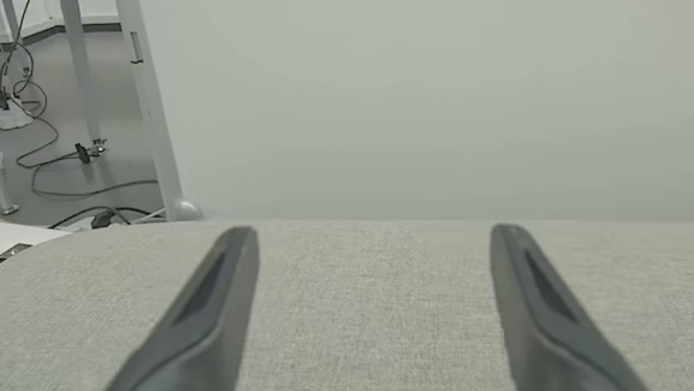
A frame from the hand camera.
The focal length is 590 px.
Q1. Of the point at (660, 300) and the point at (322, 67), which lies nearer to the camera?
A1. the point at (660, 300)

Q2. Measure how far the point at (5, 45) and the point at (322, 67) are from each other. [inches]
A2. 100.4 inches

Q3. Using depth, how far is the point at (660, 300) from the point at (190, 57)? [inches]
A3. 20.9 inches

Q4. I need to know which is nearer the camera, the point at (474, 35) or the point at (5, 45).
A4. the point at (474, 35)

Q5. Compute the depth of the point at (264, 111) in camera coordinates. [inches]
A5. 26.6 inches

